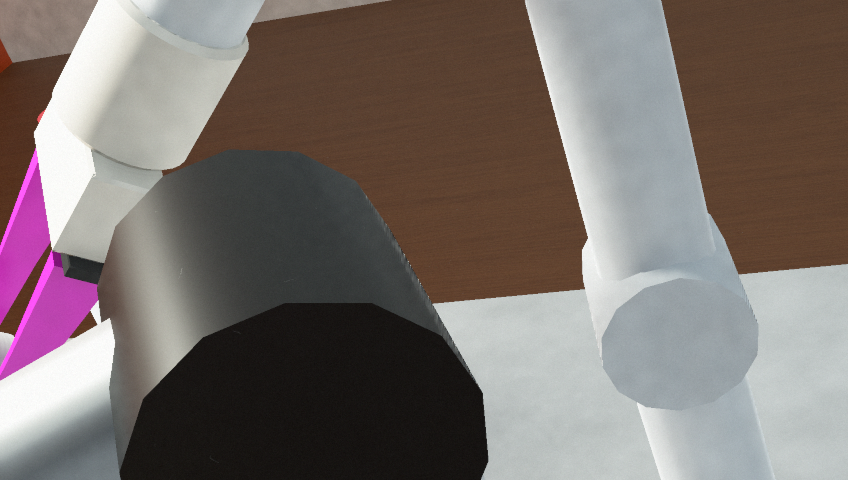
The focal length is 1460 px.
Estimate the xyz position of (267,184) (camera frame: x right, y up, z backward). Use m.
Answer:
(-0.035, 0.012, -0.323)

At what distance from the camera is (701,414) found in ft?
2.235

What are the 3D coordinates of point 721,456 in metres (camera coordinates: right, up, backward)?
(0.141, -0.103, -0.694)

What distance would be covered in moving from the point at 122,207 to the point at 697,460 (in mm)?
295

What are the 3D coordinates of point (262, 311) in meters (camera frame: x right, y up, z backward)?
(-0.030, -0.013, -0.271)

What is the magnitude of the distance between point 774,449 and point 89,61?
0.470 metres

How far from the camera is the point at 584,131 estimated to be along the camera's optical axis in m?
0.614

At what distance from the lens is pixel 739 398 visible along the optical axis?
68.8 cm

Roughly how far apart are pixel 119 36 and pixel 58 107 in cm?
4.7

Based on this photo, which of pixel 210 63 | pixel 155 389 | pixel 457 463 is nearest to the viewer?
pixel 155 389

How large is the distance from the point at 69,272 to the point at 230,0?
0.437ft

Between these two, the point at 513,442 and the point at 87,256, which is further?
the point at 513,442

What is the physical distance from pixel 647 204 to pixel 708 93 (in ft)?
8.709

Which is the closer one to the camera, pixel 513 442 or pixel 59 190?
pixel 59 190

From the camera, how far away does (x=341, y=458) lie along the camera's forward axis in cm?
28.8

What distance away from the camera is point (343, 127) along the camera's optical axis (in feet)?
12.103

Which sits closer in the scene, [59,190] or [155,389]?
[155,389]

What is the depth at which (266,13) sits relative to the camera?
14.953 ft

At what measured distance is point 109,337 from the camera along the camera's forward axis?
313 mm

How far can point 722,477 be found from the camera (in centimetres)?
70.0

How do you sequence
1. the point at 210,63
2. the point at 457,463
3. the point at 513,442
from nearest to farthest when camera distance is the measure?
1. the point at 457,463
2. the point at 210,63
3. the point at 513,442

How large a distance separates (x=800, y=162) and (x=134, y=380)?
2.685m

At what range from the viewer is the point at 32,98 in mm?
4670
